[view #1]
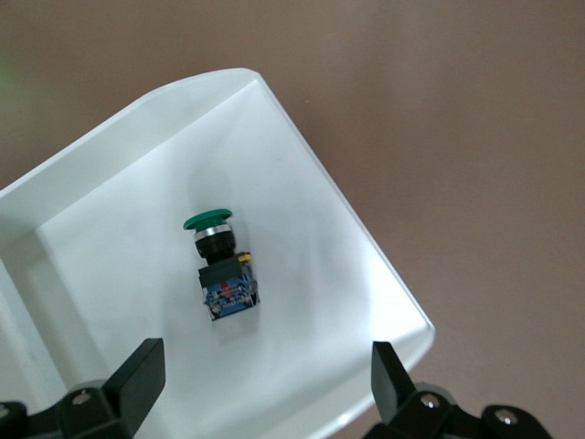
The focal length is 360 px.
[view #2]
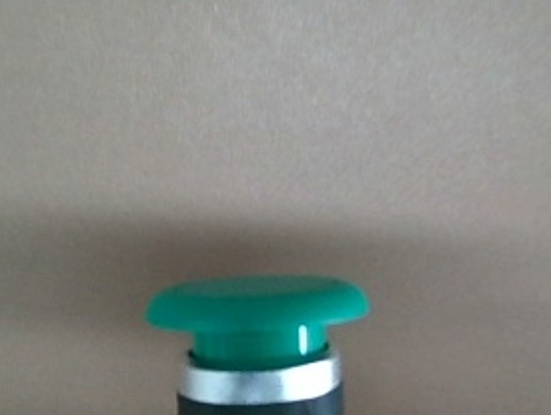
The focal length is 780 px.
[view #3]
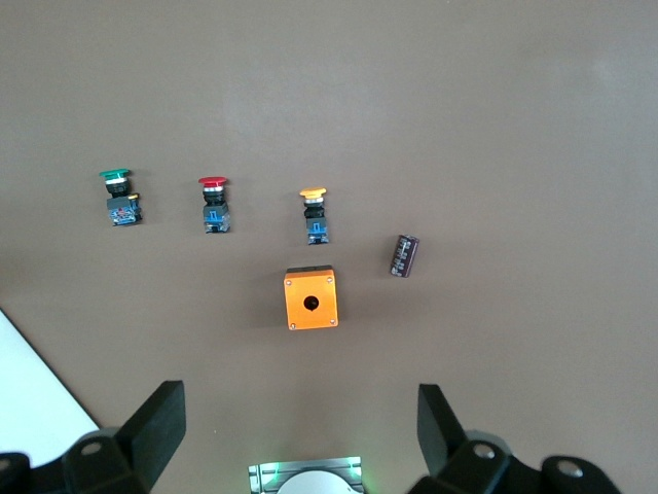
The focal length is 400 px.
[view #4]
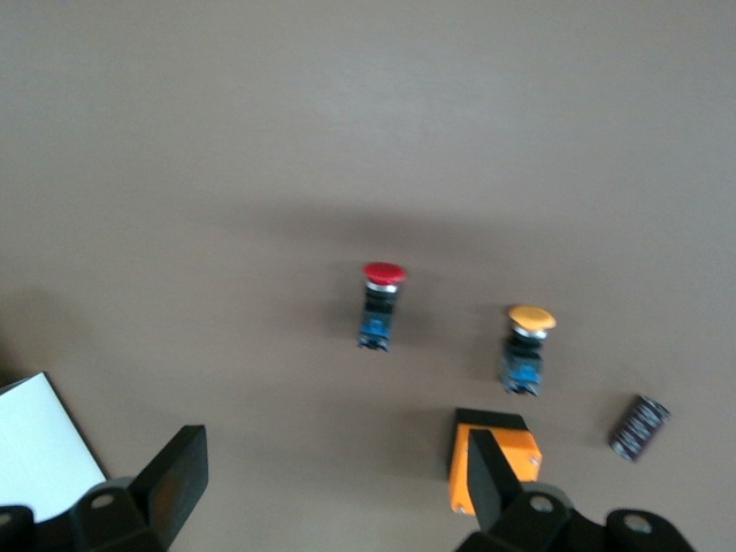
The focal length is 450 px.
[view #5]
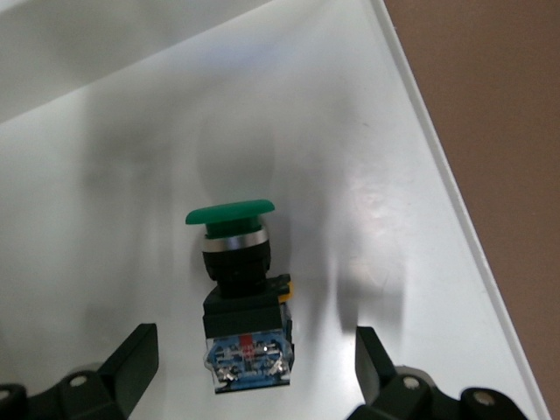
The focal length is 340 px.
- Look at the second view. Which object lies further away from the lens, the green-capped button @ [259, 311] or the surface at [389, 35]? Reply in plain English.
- The surface at [389, 35] is deeper.
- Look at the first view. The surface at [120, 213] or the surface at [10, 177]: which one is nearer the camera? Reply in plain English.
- The surface at [120, 213] is nearer.
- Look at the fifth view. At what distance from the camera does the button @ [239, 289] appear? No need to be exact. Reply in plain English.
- Close to 14 cm.
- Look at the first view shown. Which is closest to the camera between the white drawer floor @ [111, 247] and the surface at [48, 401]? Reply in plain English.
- The closer one is the surface at [48, 401].
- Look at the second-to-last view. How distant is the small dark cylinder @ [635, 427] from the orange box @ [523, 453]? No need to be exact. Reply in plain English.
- Best guess: 13 cm.
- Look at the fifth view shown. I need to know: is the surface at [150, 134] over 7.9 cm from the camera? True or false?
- True.
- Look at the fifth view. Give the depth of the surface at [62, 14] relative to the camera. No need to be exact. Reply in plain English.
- Depth: 12 cm.
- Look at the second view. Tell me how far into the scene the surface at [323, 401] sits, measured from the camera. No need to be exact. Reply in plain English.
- Roughly 13 cm from the viewpoint.
